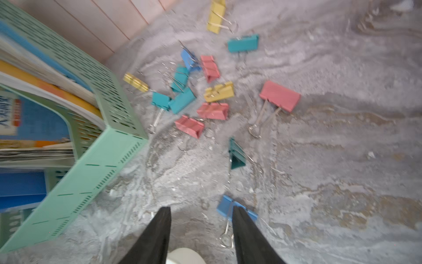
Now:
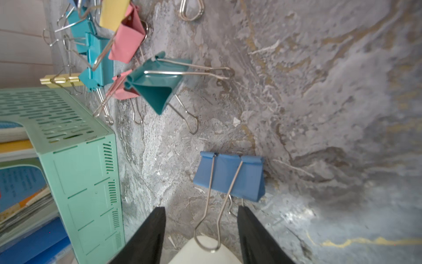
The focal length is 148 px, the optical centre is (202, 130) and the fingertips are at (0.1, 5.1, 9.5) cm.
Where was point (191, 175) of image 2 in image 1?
[204, 203]
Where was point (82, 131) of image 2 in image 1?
[129, 123]
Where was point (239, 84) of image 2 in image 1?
[261, 175]
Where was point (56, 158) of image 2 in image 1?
[112, 135]
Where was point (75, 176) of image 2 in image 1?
[105, 152]
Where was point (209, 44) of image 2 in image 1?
[255, 150]
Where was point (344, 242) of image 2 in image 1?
out of view
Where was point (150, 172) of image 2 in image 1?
[165, 185]
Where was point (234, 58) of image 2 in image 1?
[264, 164]
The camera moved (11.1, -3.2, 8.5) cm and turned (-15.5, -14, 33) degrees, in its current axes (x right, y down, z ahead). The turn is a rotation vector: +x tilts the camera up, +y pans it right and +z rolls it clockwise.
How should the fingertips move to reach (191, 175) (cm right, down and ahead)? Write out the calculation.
Match in image 1: (204, 203)
Lens distortion: small
Corrected for the turn = (204, 203) rotated by (15.5, 14, -33) degrees = (266, 141)
Shift in x = 266 - 191 = 75 px
Pixels from centre = 266 - 202 = 64 px
Depth = (focal length * move right - pixels from centre * move ahead) / shift = (148 * 11.1 - 64 * 8.5) / 75 = (1642.8 - 544) / 75 = 1098.8 / 75 = 14.7 cm
Right of the camera ~ -1.1 cm
Down from the camera ~ 4.2 cm
Offset = (right, down, depth) - fingertips = (-1.1, 4.2, 14.7) - (0.1, 5.1, 9.5) = (-1.2, -0.9, 5.2) cm
Between the fingers? no
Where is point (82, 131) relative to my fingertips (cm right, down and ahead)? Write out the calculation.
Match in image 1: (129, 123)
Lens distortion: small
Corrected for the turn = (129, 123) rotated by (15.5, 14, -33) degrees = (164, 115)
Shift in x = 164 - 82 = 82 px
Pixels from centre = 164 - 202 = -38 px
Depth = (focal length * move right - pixels from centre * move ahead) / shift = (148 * 11.1 - (-38) * 8.5) / 82 = (1642.8 - (-323)) / 82 = 1965.8 / 82 = 24.0 cm
Right of the camera = (x - centre x) * depth / focal length = (82 - 202) * 24.0 / 148 = -19.5 cm
Down from the camera = (y - centre y) * depth / focal length = (131 - 130) * 24.0 / 148 = 0.2 cm
Offset = (right, down, depth) - fingertips = (-19.5, 0.2, 24.0) - (0.1, 5.1, 9.5) = (-19.6, -4.9, 14.5) cm
Between the fingers? no
